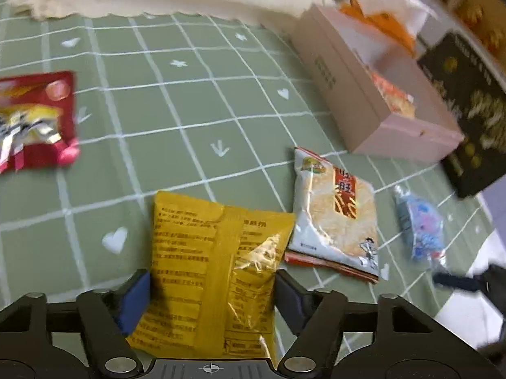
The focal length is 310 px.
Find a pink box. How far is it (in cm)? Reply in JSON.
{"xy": [334, 44], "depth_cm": 28.4}
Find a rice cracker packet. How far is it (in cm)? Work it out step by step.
Position in the image: (216, 257)
Opposite edges: (151, 272), (272, 294)
Apparent size = sqrt((272 - 151)^2 + (294 - 272)^2) = 123 px
True size: about 5.6 cm
Depth = focal length * true size / apparent size = 310 * 5.6 / 123 = 14.1 cm
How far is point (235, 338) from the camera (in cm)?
12.4
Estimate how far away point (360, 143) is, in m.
0.27
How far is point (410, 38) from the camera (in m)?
0.37
